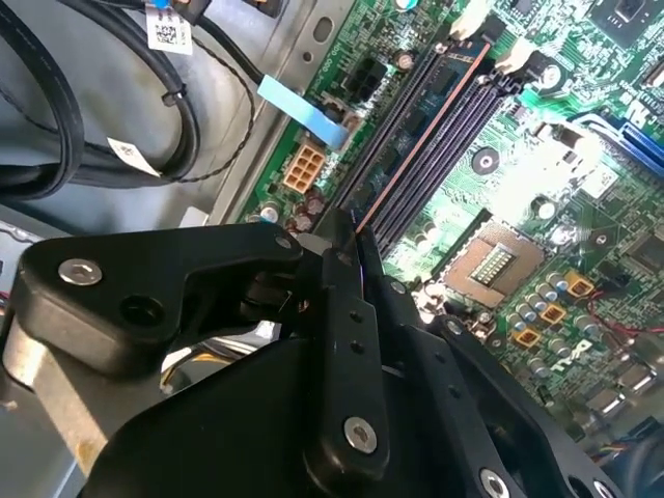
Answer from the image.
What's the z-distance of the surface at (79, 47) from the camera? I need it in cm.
roughly 16.2 cm

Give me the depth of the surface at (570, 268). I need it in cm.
roughly 20.3 cm

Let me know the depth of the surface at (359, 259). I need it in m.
roughly 0.133 m

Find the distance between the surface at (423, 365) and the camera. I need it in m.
roughly 0.085 m

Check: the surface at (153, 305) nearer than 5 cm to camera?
no

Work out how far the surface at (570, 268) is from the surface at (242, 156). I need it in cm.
roughly 16.8 cm

